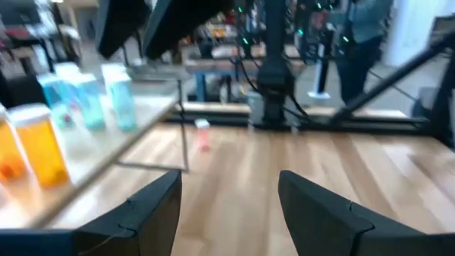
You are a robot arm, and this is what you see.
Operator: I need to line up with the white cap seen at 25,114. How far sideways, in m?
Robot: left by 0.147 metres
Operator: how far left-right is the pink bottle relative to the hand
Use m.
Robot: left by 0.036 metres
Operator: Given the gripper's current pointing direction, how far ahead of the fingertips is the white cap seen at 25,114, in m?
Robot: about 0.077 metres
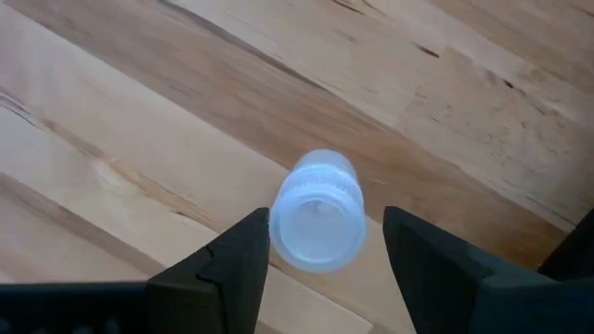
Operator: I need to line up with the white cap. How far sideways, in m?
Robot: left by 0.005 metres
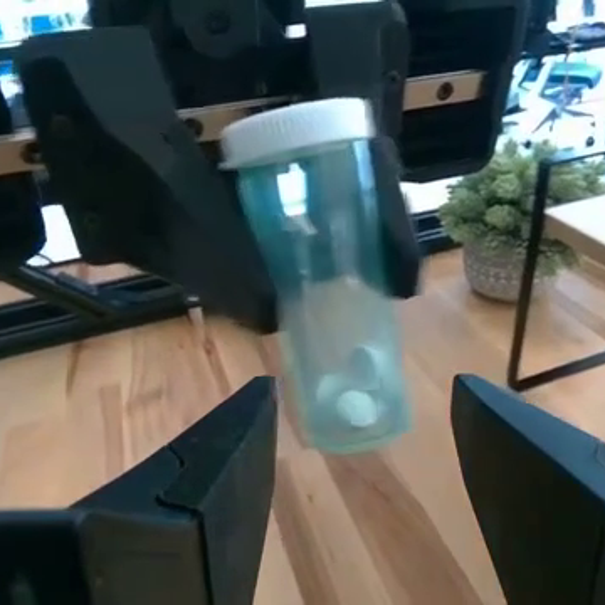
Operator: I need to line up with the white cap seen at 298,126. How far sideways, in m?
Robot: left by 0.014 metres
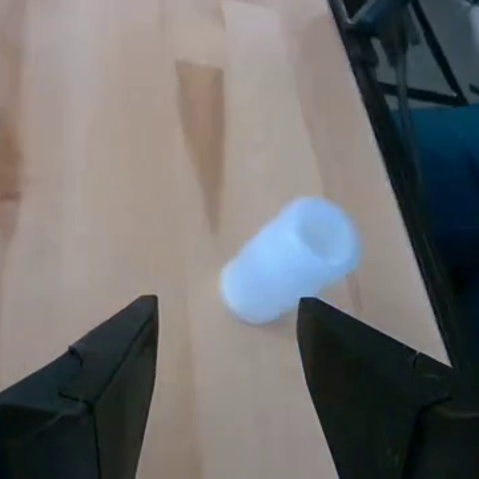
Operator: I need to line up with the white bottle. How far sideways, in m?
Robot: right by 0.025 metres
